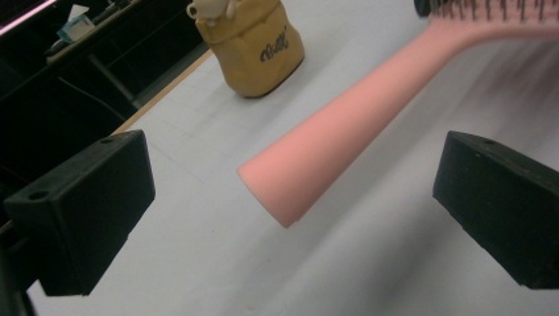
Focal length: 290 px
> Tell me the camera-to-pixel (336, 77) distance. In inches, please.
9.4
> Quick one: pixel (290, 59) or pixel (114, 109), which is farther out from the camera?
pixel (114, 109)
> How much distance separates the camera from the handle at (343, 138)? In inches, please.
4.1
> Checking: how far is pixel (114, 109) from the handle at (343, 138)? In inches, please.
66.0
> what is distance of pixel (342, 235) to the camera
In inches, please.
5.6
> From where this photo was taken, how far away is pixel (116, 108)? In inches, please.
59.1
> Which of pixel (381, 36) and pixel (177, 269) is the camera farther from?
pixel (381, 36)
